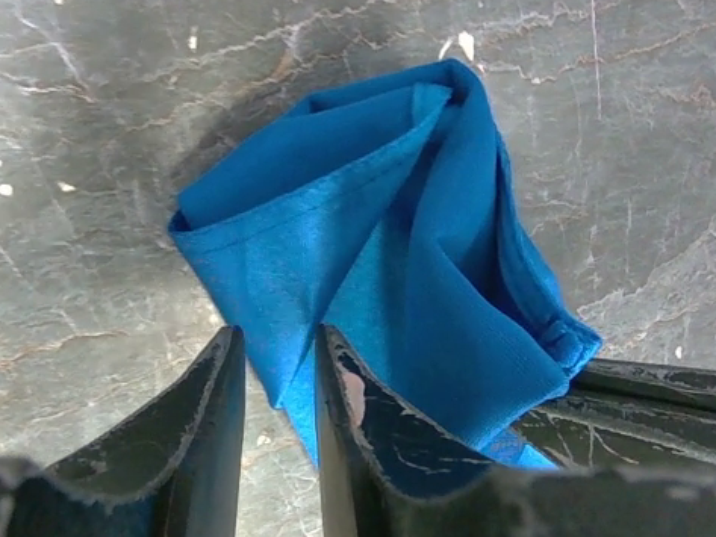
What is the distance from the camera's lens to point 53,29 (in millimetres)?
136

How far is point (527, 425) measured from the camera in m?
0.140

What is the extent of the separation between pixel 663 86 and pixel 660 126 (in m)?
0.013

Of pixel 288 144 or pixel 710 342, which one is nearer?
pixel 288 144

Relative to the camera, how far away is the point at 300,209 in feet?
0.467

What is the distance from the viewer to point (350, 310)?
0.155 meters

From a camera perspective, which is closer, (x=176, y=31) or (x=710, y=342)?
(x=176, y=31)

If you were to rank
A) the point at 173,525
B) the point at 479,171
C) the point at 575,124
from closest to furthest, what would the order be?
the point at 173,525 < the point at 479,171 < the point at 575,124

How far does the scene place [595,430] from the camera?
13.2cm

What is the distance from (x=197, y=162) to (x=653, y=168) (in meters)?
0.153

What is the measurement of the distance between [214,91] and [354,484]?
0.113 meters

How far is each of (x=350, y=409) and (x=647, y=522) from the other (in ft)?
0.212

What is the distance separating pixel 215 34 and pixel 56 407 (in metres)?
0.105

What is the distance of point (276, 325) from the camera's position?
155mm

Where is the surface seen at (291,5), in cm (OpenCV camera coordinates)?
(-1.6, -6.4, 15.7)

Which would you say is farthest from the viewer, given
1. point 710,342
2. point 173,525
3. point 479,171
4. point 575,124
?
point 710,342

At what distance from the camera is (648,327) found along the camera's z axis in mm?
255

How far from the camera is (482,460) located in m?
0.079

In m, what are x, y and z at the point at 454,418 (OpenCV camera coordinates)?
(0.018, 0.029, 0.128)

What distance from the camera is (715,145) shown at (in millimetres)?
236

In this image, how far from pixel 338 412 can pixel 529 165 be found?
5.24 inches

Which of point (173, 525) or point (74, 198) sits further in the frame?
point (74, 198)

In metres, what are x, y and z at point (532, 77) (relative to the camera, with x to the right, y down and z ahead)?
(0.050, -0.055, 0.195)
